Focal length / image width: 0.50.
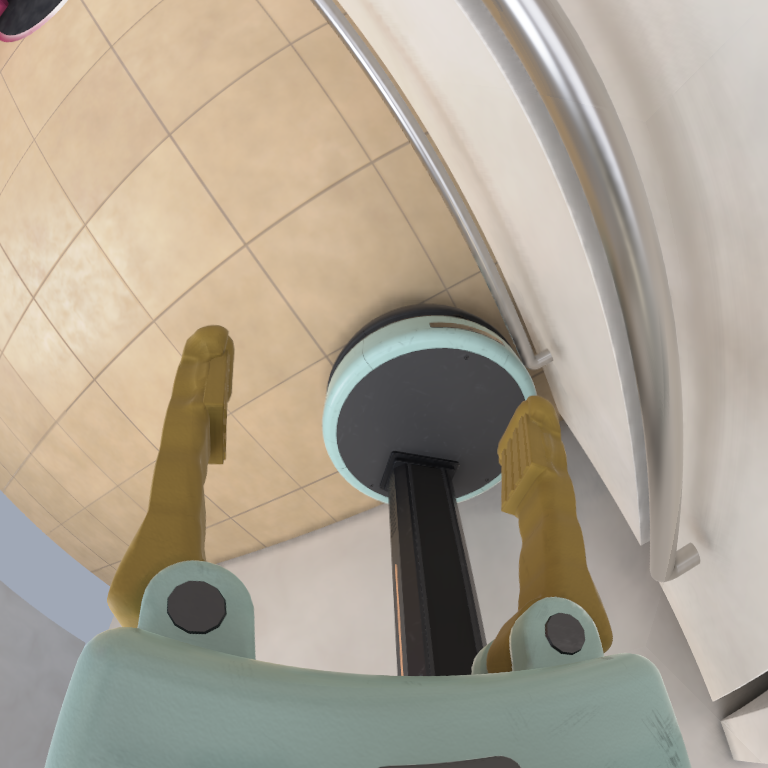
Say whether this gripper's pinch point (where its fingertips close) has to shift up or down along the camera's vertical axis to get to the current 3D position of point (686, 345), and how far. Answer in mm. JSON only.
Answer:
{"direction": "up", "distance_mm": 27}

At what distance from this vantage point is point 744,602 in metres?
0.174

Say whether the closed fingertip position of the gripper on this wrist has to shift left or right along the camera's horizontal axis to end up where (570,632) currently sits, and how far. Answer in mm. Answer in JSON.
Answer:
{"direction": "right", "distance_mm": 37}

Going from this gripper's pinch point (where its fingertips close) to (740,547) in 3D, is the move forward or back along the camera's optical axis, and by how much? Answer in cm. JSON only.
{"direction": "forward", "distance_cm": 4.0}

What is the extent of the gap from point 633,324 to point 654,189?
0.280ft

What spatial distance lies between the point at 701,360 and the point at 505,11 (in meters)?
0.206

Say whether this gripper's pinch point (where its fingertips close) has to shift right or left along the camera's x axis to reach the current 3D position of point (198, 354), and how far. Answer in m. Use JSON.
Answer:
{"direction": "left", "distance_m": 0.053}

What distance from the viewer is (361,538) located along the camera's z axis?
1.026 m

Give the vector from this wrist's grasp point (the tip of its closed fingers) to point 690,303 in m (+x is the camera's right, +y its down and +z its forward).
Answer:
(0.170, -0.048, 0.027)

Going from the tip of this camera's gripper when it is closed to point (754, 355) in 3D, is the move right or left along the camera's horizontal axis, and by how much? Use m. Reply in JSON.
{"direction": "right", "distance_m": 0.175}

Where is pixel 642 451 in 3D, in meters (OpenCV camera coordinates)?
(0.315, 0.082, 0.395)

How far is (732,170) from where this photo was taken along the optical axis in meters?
0.085

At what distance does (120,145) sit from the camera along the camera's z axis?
579mm

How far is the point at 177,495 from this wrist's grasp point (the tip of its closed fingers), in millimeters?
81

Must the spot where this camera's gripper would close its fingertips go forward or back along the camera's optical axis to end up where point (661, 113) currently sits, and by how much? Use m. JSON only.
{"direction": "back", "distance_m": 0.032}

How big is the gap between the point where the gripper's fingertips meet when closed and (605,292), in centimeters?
26.8

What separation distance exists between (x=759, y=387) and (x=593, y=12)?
187 millimetres

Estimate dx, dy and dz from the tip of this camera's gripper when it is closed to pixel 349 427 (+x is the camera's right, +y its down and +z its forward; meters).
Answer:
(-0.061, 0.076, 0.569)

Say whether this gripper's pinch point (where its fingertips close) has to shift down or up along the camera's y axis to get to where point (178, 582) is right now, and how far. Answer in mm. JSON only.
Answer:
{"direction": "down", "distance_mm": 27}

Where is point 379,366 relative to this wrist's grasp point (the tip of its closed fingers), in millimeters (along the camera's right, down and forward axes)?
(-5, -33, 507)
